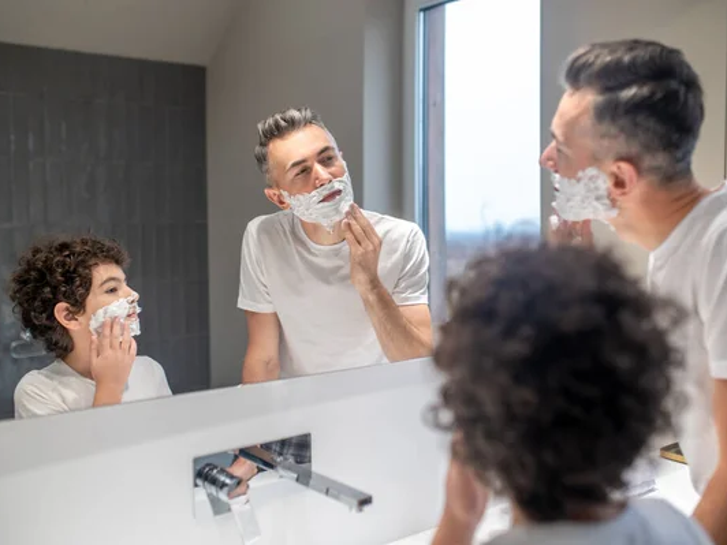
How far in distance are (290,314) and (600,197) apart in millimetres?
505

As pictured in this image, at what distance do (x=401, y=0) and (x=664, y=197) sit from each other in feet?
1.73

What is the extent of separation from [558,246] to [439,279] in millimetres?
651

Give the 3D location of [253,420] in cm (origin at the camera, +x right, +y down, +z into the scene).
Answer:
(-16, 22, 116)

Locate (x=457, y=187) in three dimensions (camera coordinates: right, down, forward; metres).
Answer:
(0.17, -0.15, 1.40)

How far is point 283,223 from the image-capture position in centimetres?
117

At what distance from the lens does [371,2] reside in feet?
4.14

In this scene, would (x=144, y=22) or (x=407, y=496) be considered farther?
(x=407, y=496)

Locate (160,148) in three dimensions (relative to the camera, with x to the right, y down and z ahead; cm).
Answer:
(-27, -17, 105)

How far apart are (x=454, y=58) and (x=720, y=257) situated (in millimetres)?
567

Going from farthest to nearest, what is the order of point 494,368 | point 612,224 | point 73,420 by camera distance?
1. point 612,224
2. point 73,420
3. point 494,368

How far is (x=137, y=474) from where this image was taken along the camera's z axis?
1.04 metres

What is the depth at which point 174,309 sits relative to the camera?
3.53ft

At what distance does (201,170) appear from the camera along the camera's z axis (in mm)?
1084

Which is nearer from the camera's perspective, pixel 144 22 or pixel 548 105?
pixel 144 22

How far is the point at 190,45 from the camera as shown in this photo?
1.07 m

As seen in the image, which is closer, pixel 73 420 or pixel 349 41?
pixel 73 420

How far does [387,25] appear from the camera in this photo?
50.5 inches

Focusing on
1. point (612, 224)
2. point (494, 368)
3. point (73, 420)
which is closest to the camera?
point (494, 368)

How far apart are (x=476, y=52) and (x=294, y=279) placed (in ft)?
1.74

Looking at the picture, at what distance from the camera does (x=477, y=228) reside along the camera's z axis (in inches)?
54.1

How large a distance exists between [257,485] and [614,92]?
30.6 inches

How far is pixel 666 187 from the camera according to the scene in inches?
45.5
